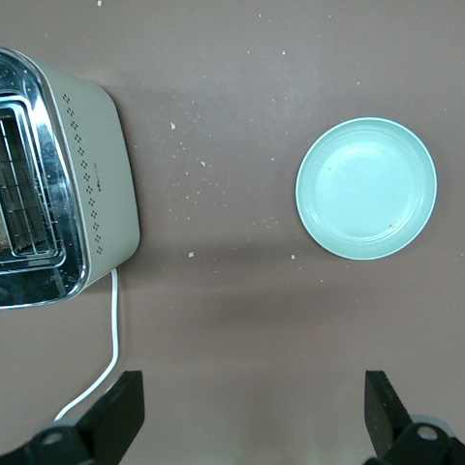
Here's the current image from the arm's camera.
To place the toaster at the blue plate at (367, 181), which direction across the image would it travel, left or right? Right
Fingers open to 40 cm. Is the blue plate at (367, 181) narrow enough for them? Answer yes or no. Yes
Quick one: is the blue plate at (367, 181) farther from the lens than the toaster, or closer? Farther
